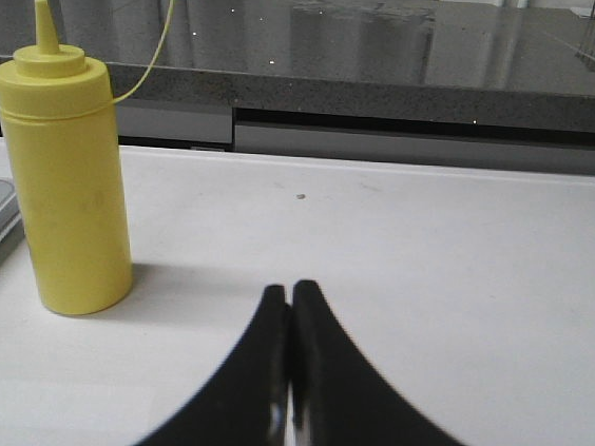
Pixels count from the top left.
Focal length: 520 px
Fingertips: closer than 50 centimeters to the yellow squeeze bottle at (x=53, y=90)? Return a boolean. true
